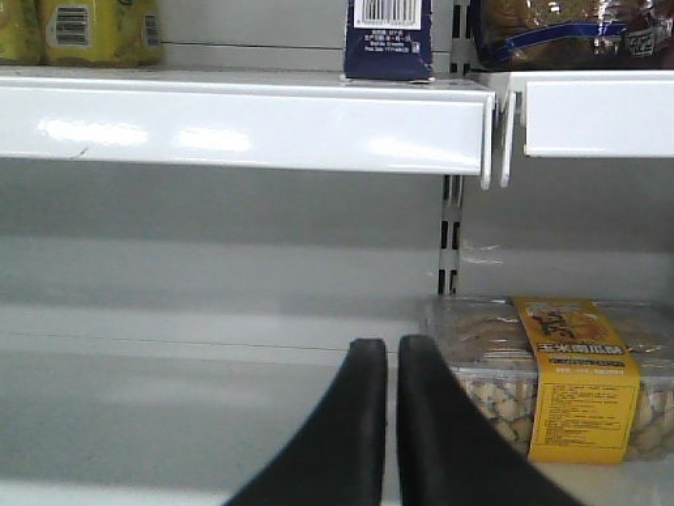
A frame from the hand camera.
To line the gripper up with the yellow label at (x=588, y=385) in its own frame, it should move 15.0 cm to the right and 21.0 cm down.
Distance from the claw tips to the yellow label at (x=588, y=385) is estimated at 39.6 cm.
